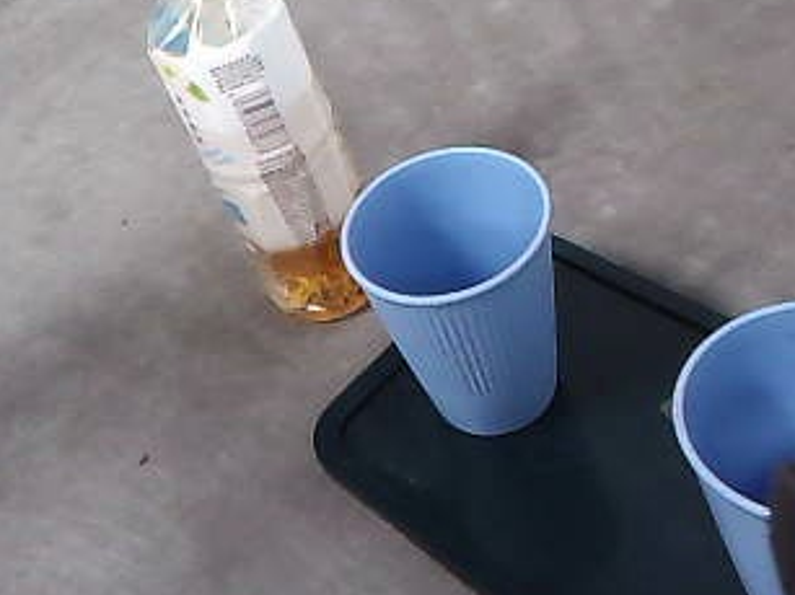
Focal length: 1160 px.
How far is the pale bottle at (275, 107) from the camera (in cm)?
49.5
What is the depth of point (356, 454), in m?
0.512
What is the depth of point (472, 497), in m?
0.481
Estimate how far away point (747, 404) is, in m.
0.396
